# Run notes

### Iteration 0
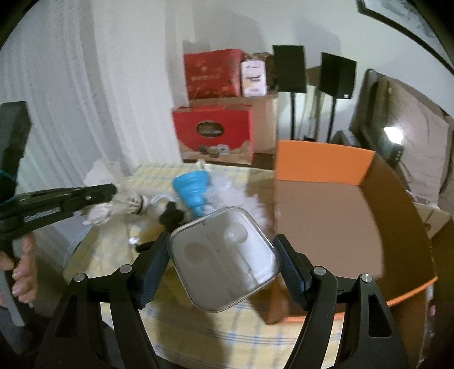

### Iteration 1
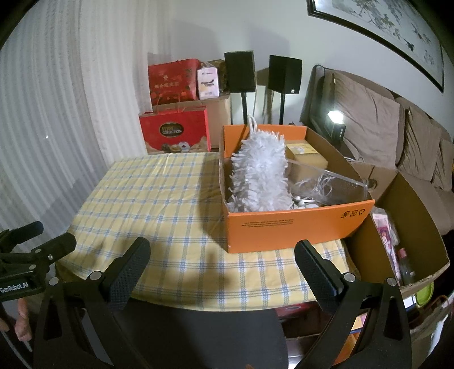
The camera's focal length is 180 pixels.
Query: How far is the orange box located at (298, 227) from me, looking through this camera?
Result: Approximately 21.6 cm
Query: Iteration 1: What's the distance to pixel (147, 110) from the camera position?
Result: Approximately 74.4 cm
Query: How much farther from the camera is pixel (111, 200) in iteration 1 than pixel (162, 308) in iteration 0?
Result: 17.6 cm
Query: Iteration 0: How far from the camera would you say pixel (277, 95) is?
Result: Approximately 62.7 cm
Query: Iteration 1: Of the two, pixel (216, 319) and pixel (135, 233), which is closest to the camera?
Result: Pixel (216, 319)
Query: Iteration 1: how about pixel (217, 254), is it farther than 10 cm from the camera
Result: Yep
